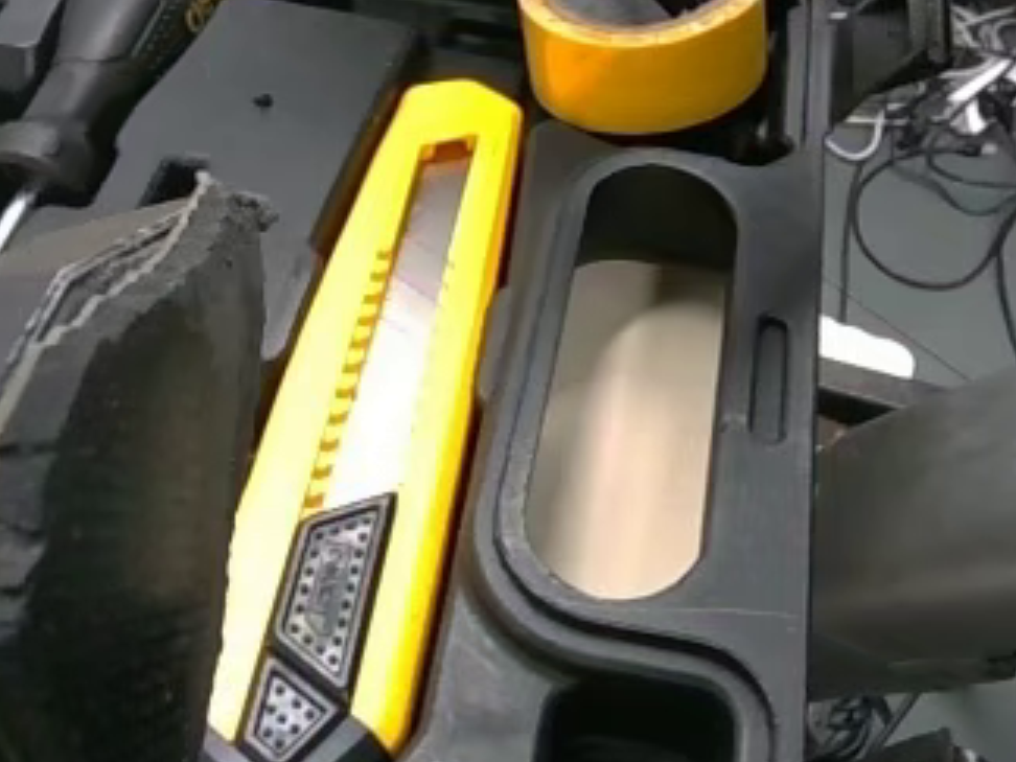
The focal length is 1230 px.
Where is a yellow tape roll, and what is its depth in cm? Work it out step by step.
Pixel: (616, 67)
Edge pixels: (528, 37), (763, 37)
Span in pixels = 763 - 528 = 235 px
True span: about 4.2 cm
Depth = focal length * true span / span in pixels = 1230 * 4.2 / 235 = 22.0 cm
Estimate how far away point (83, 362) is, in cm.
6.4
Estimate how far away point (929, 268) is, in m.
1.207
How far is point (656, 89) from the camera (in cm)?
21.2
